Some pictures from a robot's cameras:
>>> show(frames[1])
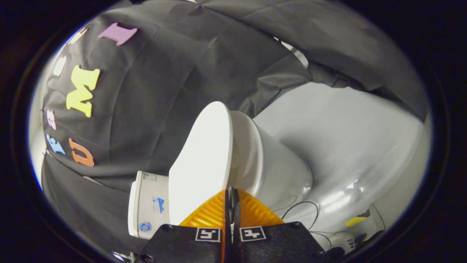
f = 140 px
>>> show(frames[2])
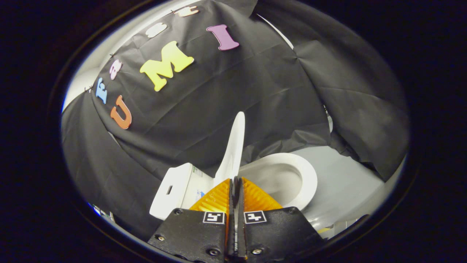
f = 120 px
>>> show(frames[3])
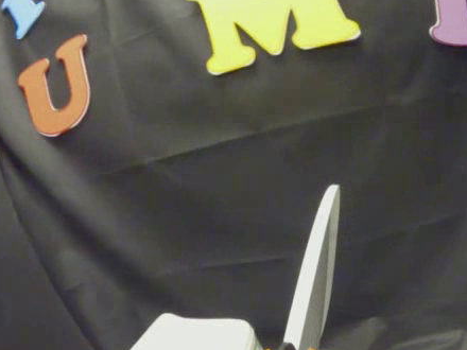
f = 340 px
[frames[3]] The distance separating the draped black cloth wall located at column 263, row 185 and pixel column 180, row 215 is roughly 11in.
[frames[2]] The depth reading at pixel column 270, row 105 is 36in.
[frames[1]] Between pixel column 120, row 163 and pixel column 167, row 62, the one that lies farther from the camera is pixel column 120, row 163.
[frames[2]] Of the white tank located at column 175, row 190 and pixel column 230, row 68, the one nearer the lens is the white tank located at column 175, row 190.
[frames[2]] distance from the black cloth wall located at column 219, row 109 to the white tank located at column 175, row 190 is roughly 28in
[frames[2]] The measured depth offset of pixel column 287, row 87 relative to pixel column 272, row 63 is 4in.
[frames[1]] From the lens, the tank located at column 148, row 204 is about 15in away.
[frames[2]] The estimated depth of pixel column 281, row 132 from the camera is 41in.
